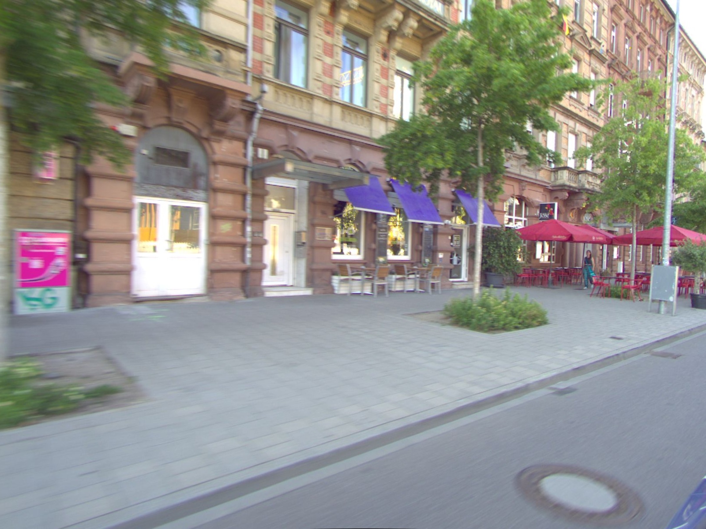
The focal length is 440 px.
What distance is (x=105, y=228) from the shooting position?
8780mm

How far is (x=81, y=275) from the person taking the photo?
8.77 m

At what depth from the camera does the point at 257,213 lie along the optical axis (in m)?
11.0

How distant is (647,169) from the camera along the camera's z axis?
47.1 ft

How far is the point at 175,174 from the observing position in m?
9.86

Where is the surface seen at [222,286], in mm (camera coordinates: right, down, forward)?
(-3057, 498, 10375)

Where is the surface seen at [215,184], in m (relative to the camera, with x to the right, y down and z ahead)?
(-3.12, -1.76, 10.05)

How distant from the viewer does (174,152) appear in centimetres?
1010

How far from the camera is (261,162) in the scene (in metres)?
10.2

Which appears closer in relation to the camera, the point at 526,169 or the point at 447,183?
the point at 447,183

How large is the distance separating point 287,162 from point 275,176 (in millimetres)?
2847

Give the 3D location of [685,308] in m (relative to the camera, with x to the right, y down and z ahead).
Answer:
(9.29, 1.19, 11.99)

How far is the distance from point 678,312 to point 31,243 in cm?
1464

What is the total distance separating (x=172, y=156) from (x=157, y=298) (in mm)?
3077

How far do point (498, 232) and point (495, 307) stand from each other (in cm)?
930

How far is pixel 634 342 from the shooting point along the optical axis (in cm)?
741

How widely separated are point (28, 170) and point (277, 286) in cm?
608

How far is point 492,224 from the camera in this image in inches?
688

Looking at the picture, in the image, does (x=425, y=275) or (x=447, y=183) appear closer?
(x=425, y=275)

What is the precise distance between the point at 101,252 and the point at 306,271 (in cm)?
521

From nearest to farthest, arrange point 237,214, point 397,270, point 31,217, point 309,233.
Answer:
point 31,217 < point 237,214 < point 309,233 < point 397,270

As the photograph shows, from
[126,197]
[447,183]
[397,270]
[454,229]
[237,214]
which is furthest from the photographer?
[454,229]

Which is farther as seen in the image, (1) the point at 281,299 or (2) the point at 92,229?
(1) the point at 281,299
